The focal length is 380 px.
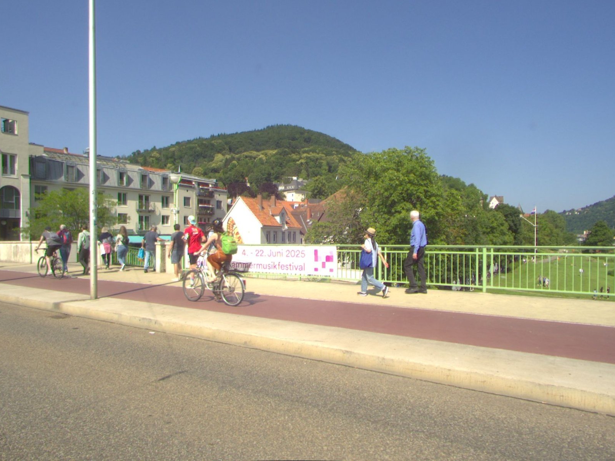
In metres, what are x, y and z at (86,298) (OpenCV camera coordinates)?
(-4.96, 1.47, 8.26)

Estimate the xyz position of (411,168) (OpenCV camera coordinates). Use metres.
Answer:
(8.12, -4.60, 29.79)

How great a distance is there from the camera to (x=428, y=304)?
7.47m

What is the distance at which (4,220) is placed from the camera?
3961cm

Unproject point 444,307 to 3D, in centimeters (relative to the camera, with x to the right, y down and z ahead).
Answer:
(255, 139, 713)

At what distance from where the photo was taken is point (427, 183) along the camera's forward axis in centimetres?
3025

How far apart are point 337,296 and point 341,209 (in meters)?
26.1

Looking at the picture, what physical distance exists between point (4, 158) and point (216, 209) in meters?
29.1

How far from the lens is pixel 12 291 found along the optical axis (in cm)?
951

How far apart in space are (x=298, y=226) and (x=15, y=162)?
37.7 metres

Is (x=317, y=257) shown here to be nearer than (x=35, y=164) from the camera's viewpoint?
Yes

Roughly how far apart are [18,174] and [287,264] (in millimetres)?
42065

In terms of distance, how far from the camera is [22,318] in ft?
23.7

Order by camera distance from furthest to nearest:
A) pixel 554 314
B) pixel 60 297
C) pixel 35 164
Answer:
pixel 35 164 > pixel 60 297 > pixel 554 314

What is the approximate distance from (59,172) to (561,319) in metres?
51.0

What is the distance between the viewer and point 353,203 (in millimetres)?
33495

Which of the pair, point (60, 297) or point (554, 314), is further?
point (60, 297)

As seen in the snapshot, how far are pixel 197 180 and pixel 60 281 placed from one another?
166ft

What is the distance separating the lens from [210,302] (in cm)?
773

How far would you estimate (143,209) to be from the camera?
168 ft

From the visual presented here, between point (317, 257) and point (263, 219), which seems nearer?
point (317, 257)

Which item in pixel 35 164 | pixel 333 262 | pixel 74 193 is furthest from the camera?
pixel 35 164

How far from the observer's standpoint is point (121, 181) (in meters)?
52.8
